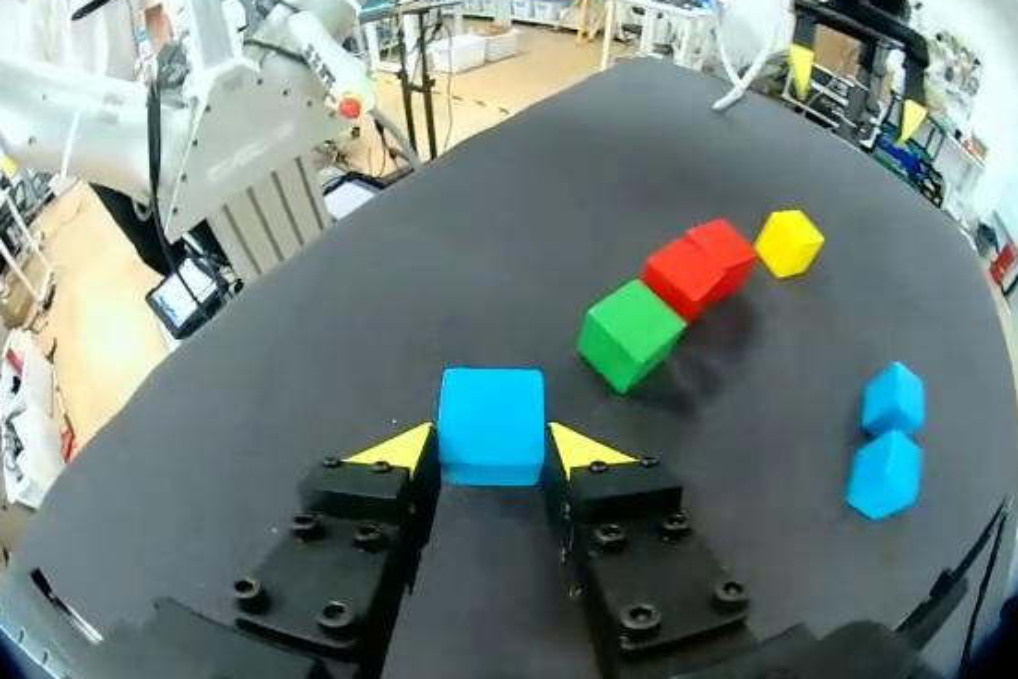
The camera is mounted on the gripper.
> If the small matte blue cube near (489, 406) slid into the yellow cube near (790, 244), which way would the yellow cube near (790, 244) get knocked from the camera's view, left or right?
right
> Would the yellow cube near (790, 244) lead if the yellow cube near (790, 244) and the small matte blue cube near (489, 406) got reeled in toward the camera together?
no
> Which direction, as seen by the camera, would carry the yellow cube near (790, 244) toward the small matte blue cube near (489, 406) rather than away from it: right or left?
left
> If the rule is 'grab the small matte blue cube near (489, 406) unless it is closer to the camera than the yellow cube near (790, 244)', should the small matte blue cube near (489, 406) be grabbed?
no
